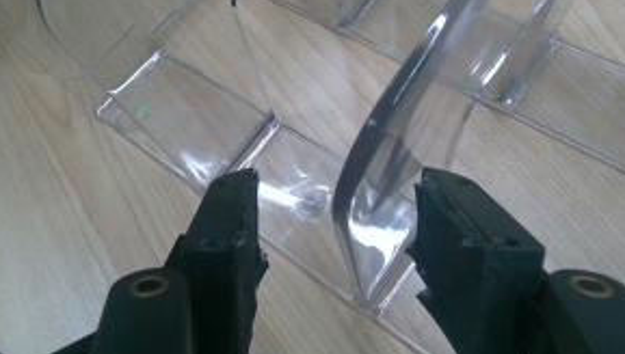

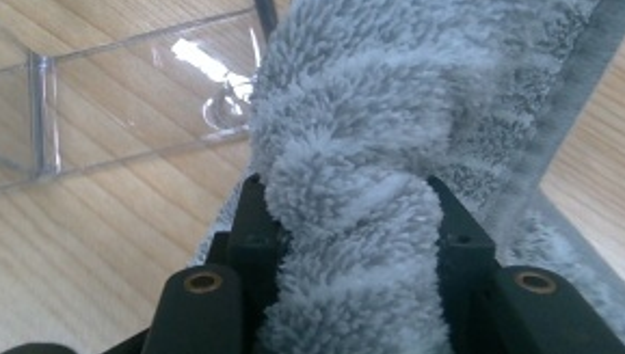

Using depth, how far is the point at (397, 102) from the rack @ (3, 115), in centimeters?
In the real scene, the point at (397, 102) and the rack @ (3, 115) are separated by 13.4 cm, point to point.

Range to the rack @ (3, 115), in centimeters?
Seen from the camera, the rack @ (3, 115) lies at a depth of 15.0 cm.

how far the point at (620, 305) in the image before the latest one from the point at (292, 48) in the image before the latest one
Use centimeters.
As the crow flies, the point at (620, 305) in the image before the latest one to the point at (292, 48) in the image before the latest one is 18.6 cm.

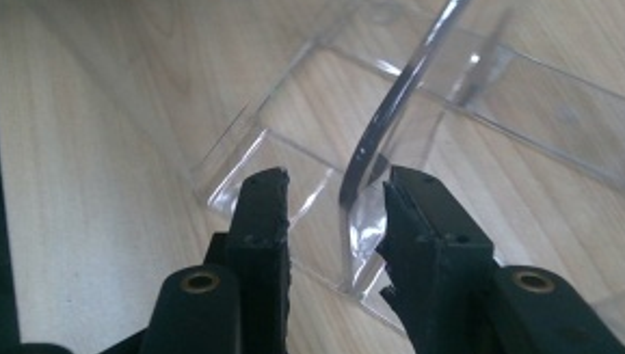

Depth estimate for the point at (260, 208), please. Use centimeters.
The estimated depth of the point at (260, 208) from the camera is 8.7 cm.

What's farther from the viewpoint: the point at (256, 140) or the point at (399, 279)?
When the point at (256, 140) and the point at (399, 279) are compared by camera distance, the farther is the point at (256, 140).

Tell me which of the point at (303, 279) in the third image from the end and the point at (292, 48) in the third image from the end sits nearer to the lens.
Of the point at (303, 279) in the third image from the end and the point at (292, 48) in the third image from the end, the lower depth value goes to the point at (303, 279) in the third image from the end.

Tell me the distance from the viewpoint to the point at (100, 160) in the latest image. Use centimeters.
From where the picture was taken, the point at (100, 160) in the latest image is about 22.5 cm away.

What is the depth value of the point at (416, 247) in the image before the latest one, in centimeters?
In camera coordinates, the point at (416, 247) in the image before the latest one has a depth of 7.8 cm.

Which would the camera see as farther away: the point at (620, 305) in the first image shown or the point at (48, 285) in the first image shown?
When the point at (620, 305) in the first image shown and the point at (48, 285) in the first image shown are compared by camera distance, the farther is the point at (48, 285) in the first image shown.

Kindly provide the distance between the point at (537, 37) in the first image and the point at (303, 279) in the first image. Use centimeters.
From the point at (537, 37) in the first image to the point at (303, 279) in the first image it is 14.5 cm.

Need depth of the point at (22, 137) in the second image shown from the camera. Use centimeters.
The scene depth at the point at (22, 137) in the second image shown is 14.7 cm.

